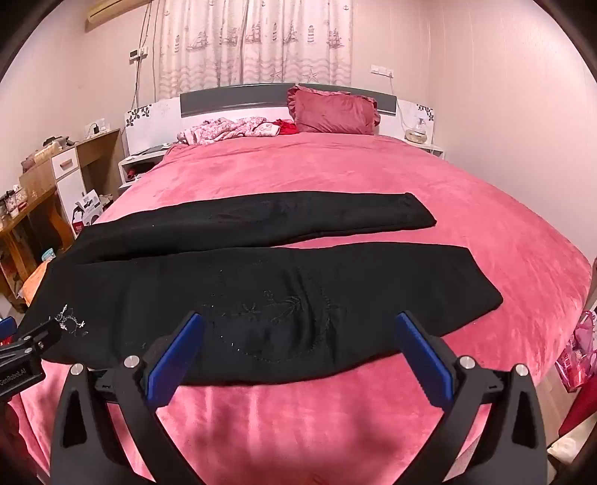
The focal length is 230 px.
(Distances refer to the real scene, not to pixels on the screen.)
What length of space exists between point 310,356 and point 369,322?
0.072m

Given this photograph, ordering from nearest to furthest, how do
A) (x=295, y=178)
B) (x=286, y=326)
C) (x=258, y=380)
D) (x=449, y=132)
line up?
(x=258, y=380) < (x=286, y=326) < (x=295, y=178) < (x=449, y=132)

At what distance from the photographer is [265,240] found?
1.062 ft

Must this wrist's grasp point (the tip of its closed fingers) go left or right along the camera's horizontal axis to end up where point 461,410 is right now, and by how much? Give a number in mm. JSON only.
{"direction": "right", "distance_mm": 46}

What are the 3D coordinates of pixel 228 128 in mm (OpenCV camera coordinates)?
(-462, -795, 1312)

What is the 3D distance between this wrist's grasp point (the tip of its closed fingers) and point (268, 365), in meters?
0.087

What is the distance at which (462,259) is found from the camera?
0.301 metres

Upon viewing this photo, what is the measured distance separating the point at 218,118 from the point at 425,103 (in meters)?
2.023

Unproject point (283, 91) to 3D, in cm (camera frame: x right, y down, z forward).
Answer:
(-12.0, -124.3, 149.7)

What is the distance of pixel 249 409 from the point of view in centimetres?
14.7

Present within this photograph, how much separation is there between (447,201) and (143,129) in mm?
2070

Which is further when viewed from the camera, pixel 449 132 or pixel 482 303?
pixel 449 132

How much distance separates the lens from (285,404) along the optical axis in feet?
0.501

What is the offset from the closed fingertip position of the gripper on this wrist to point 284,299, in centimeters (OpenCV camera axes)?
(-1.6, 1.9, 11.3)

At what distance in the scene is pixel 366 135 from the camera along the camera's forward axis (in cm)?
149.0

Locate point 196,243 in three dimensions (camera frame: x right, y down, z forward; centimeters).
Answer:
(-14.8, -0.7, 30.9)

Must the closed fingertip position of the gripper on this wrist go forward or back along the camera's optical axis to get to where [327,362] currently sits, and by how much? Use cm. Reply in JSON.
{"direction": "forward", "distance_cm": 5.3}

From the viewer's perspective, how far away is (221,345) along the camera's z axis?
19.0 centimetres

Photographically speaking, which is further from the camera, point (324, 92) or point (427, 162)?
point (324, 92)

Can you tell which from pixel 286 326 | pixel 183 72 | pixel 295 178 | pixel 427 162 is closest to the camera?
pixel 286 326

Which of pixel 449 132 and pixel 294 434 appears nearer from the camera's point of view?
pixel 294 434

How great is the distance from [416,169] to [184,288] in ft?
2.817

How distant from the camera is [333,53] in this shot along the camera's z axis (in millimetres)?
1386

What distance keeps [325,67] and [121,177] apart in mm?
1885

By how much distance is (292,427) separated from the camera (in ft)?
0.446

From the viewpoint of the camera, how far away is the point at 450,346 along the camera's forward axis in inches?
7.25

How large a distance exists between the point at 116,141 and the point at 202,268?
215.8 cm
